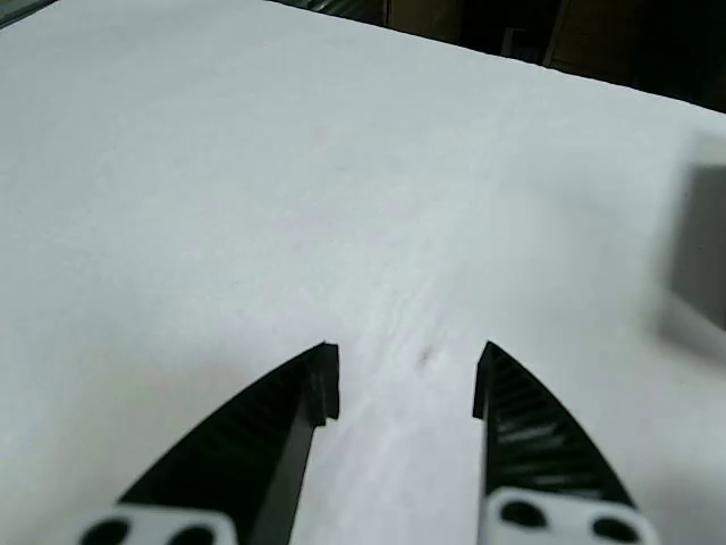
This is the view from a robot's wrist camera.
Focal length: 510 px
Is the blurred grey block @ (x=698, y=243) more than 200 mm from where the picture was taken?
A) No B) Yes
B)
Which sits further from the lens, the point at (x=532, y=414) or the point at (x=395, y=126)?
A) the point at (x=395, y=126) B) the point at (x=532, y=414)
A)
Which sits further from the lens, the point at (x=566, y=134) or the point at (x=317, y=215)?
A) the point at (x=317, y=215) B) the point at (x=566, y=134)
B)
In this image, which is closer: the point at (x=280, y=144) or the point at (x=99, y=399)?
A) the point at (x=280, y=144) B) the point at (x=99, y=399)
B)
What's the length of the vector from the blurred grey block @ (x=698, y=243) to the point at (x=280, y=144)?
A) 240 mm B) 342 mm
A)
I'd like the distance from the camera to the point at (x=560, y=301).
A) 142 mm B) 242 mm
B)
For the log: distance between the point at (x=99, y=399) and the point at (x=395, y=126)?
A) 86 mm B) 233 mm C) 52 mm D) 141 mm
B)
